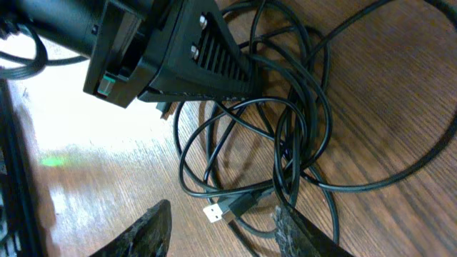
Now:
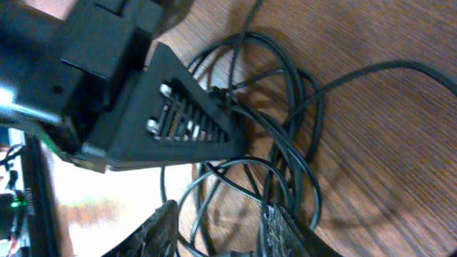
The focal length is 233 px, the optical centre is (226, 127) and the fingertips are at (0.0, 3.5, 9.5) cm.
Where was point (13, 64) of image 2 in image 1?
out of view
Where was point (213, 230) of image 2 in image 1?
[223, 172]
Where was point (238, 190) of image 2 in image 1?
[252, 128]
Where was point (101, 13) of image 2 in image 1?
out of view
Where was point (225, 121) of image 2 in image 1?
[246, 63]
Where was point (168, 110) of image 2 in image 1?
[202, 43]
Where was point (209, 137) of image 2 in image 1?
[232, 75]
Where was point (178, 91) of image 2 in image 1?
[208, 29]
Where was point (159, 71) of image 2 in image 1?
[199, 2]
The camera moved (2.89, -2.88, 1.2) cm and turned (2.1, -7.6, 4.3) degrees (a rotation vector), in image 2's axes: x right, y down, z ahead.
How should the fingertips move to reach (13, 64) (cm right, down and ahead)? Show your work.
In image 1: out of view, so can't triangulate
Depth ~ 8.2 cm
Right of the camera = (x - centre x) * depth / focal length = (13 - 226) * 8.2 / 233 = -7.5 cm
Down from the camera = (y - centre y) * depth / focal length = (64 - 127) * 8.2 / 233 = -2.2 cm
From the fingertips = (right, down, depth) - fingertips = (-7.5, -2.2, 8.2) - (0.0, 3.5, 9.5) = (-7.5, -5.7, -1.3) cm
Between the fingers? no
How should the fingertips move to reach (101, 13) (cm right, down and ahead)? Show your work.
In image 1: out of view, so can't triangulate
Depth ~ 8.5 cm
Right of the camera = (x - centre x) * depth / focal length = (101 - 226) * 8.5 / 233 = -4.6 cm
Down from the camera = (y - centre y) * depth / focal length = (13 - 127) * 8.5 / 233 = -4.2 cm
From the fingertips = (right, down, depth) - fingertips = (-4.6, -4.2, 8.5) - (0.0, 3.5, 9.5) = (-4.6, -7.7, -1.0) cm
Between the fingers? no
